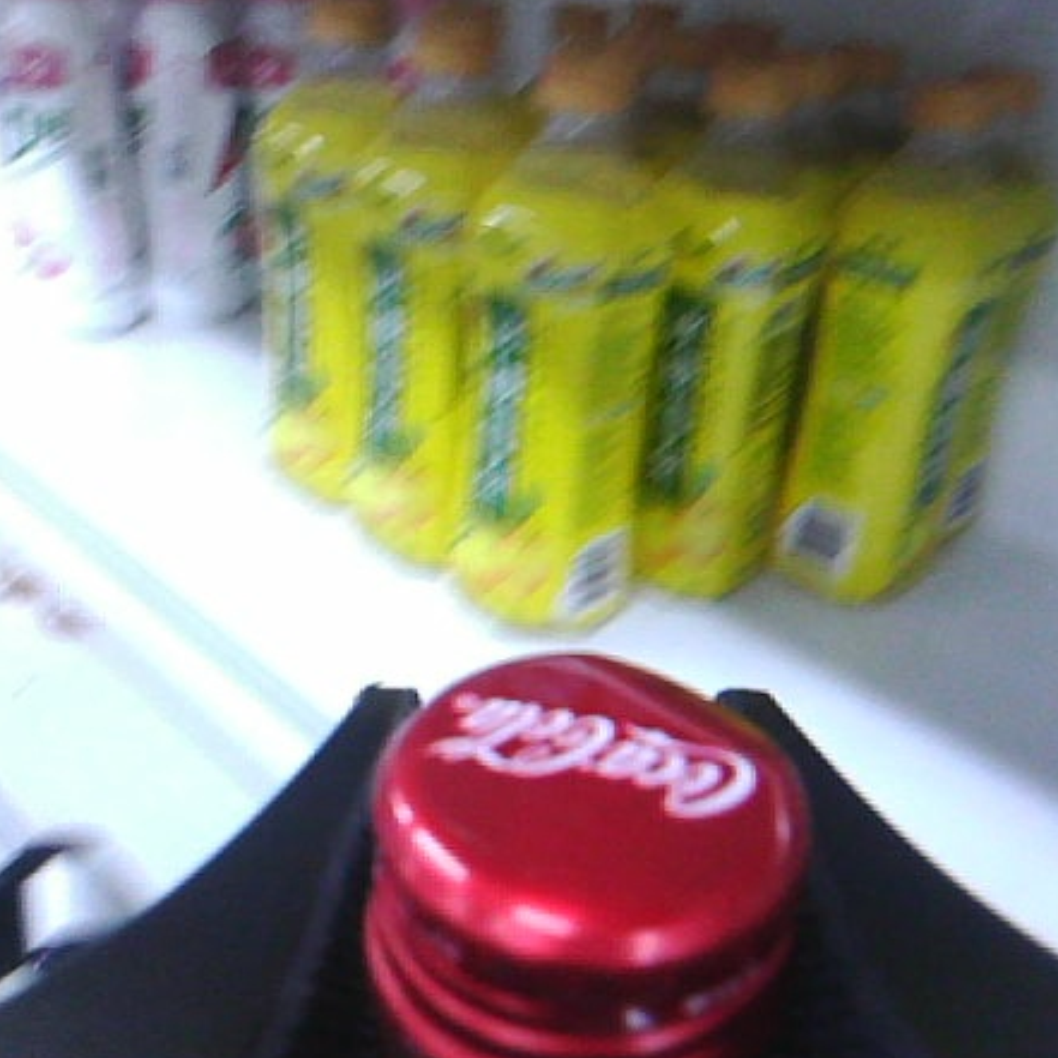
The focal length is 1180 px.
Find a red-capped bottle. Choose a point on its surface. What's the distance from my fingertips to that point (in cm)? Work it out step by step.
Where the fingertips would meet: pixel (572, 774), depth ≈ 12.0 cm
Red-capped bottle: pixel (593, 833), depth ≈ 6.9 cm
Ahead = object depth − fingertip depth = 6.9 − 12.0 = -5.1 cm
Right of the fingertips ≈ 0.1 cm
Down from the fingertips ≈ -1.0 cm
Straight-line distance = √(ahead² + right² + down²) = √((-5.1)² + 0.1² + (-1.0)²) = 5.2 cm
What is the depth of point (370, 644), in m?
0.454
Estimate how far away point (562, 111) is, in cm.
40.5
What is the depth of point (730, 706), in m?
0.105
